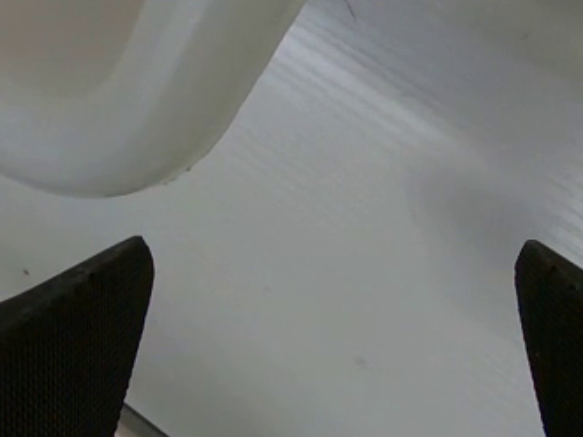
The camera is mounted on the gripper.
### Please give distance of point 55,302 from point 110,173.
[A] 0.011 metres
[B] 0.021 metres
B

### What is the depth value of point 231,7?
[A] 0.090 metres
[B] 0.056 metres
A

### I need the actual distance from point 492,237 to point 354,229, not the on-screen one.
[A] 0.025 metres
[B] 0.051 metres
B

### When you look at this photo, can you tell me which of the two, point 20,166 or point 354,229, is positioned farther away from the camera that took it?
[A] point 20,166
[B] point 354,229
B

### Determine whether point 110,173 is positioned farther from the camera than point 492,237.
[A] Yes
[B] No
B

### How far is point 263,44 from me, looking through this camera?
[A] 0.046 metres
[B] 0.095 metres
B

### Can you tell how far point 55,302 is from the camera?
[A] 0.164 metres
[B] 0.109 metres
B

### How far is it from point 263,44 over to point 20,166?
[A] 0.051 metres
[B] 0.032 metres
A

